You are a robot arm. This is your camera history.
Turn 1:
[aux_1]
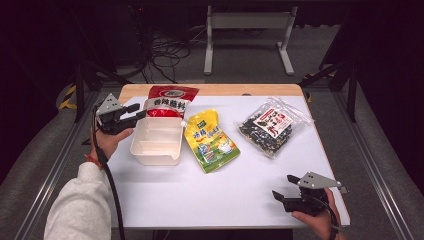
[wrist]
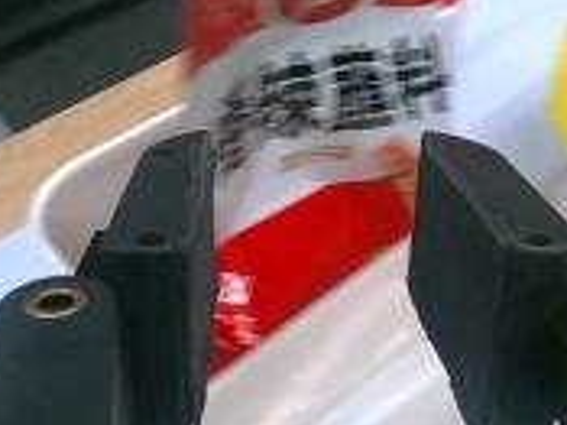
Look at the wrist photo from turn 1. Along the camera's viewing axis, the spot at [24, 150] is 15.4 inches out.
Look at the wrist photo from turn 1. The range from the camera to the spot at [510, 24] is 16.2 inches.
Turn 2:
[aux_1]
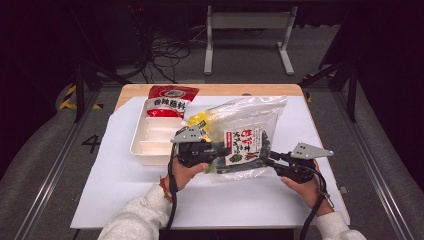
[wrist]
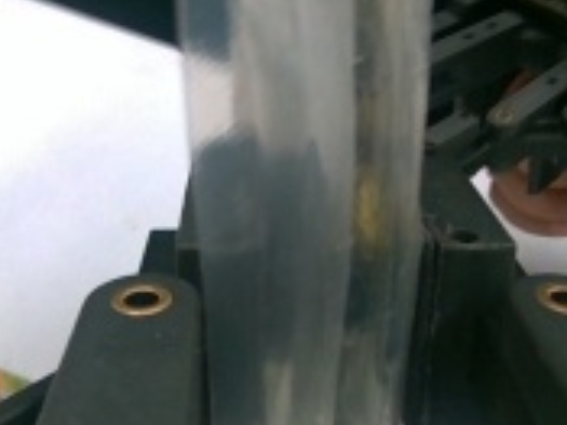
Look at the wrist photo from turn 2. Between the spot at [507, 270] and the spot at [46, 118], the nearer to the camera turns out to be the spot at [507, 270].
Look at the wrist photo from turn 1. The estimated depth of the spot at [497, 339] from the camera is 3.3 inches.
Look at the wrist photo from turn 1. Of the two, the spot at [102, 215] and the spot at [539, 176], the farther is the spot at [539, 176].
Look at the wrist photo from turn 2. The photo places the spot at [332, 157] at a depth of 2.8 inches.
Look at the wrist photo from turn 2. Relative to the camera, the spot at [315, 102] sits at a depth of 2.8 inches.
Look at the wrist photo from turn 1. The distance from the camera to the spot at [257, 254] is 7.9 inches.
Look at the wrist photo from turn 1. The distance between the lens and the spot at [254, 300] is 7.6 inches.
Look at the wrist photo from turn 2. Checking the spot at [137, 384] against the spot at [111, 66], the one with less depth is the spot at [137, 384].
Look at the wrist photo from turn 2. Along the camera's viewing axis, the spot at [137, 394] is 2.5 inches out.
